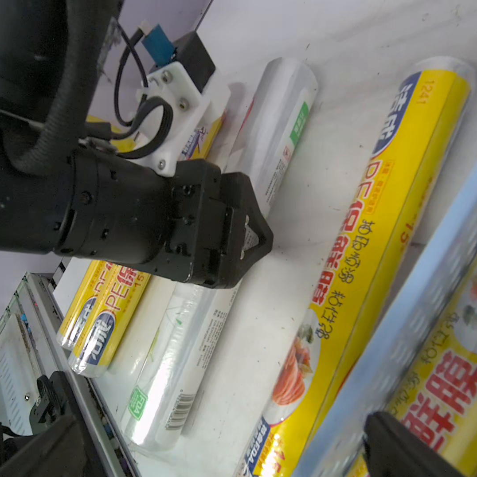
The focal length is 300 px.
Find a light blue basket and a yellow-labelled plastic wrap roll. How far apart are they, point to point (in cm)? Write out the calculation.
Light blue basket: at (318, 471), depth ≈ 12.2 cm
Yellow-labelled plastic wrap roll: at (94, 349), depth ≈ 30.0 cm
Difference in the image plane ≈ 16.7 cm
Depth difference = 30.0 - 12.2 = 17.8 cm
Straight-line distance = √(difference in the image plane² + depth difference²) = √(16.7² + 17.8²) = 24.4 cm
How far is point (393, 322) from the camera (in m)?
0.116
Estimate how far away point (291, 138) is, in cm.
25.7
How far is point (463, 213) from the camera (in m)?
0.113
